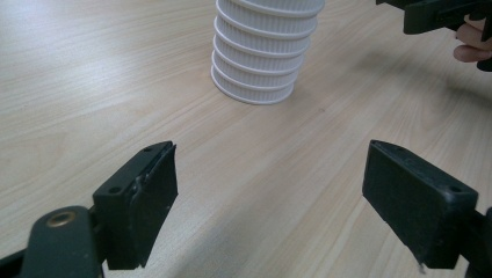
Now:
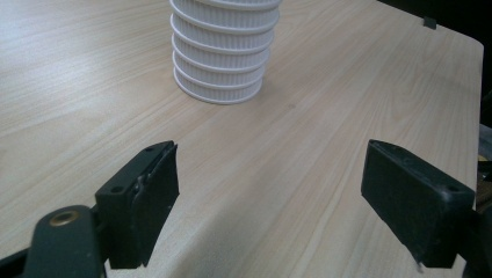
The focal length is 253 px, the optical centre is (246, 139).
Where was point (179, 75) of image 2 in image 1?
[216, 74]
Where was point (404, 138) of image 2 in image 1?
[433, 148]
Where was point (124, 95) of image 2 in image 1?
[166, 91]
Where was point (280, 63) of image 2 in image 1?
[310, 69]
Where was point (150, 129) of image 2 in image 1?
[189, 123]
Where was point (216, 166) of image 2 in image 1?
[249, 161]
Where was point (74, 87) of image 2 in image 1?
[122, 81]
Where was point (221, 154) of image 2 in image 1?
[254, 151]
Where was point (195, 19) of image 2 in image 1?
[240, 23]
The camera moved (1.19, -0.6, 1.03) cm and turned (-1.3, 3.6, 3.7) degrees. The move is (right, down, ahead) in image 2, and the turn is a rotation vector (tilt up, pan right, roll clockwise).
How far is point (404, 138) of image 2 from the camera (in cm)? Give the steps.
Same point in image 1: (433, 148)
Lens distortion: small
Corrected for the turn = (433, 148) rotated by (1.3, -3.6, -3.7) degrees = (409, 131)
Parallax in y = 131 - 138 = -7 px, too small to triangulate
Depth by eye ≈ 21.5 cm
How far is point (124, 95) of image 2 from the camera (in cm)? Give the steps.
Same point in image 1: (166, 91)
Lens distortion: small
Corrected for the turn = (166, 91) rotated by (1.3, -3.6, -3.7) degrees = (145, 90)
Parallax in x = 145 - 124 = 21 px
Pixels from centre = 145 - 246 = -101 px
Depth = (focal length × move right - pixels from centre × move ahead) / parallax = (253 × 1.19 - (-101) × 1.03) / 21 = (301.07 - (-104.03)) / 21 = 405.1 / 21 = 19.3 cm
